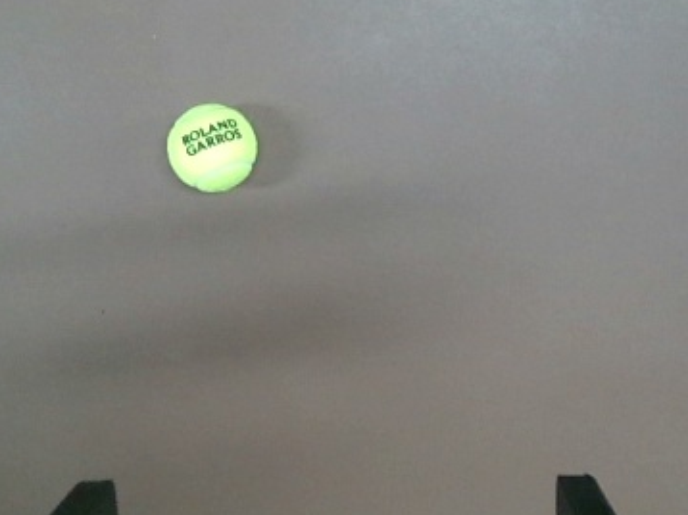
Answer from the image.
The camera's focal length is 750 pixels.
the ball at pixel (214,143) grip opening: 6.5 cm
